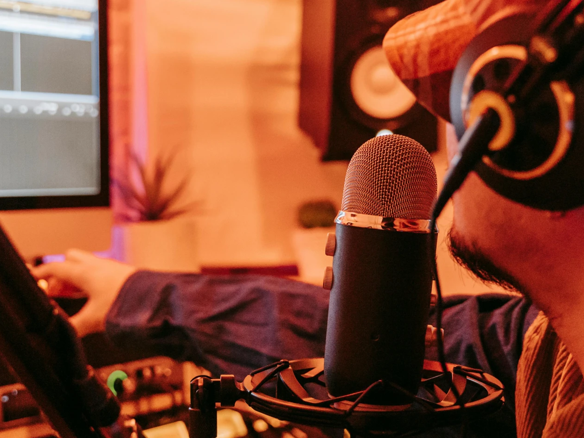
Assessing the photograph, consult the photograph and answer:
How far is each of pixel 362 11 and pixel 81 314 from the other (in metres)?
0.98

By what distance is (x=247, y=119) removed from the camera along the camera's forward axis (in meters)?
1.87

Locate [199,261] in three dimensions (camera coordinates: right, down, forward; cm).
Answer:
(-21, 10, 176)

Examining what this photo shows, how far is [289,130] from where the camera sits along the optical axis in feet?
6.31

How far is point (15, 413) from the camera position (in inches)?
36.8

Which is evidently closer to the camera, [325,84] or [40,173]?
[40,173]

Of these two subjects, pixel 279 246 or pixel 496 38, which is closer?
pixel 496 38

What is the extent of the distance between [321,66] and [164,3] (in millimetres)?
388

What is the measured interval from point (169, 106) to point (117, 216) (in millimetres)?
294

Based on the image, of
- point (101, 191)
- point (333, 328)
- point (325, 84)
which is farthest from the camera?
point (325, 84)

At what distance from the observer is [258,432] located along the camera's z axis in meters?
1.08

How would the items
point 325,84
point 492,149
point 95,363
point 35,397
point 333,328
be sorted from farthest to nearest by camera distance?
point 325,84 > point 95,363 > point 333,328 > point 492,149 > point 35,397

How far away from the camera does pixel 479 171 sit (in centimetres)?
51

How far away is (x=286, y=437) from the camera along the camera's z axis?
1.10m

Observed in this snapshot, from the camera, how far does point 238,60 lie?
1837mm

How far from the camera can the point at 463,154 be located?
18.8 inches

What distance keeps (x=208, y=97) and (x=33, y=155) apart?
2.27 feet

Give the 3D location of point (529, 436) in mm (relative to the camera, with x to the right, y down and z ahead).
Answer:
(228, 208, 744)

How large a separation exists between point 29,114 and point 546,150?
891mm

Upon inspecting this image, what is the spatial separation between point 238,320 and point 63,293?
0.28 m

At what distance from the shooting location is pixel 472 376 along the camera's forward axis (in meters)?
0.64

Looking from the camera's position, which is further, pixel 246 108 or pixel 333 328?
pixel 246 108

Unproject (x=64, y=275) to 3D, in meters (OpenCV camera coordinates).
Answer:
(-0.32, 0.08, 1.06)
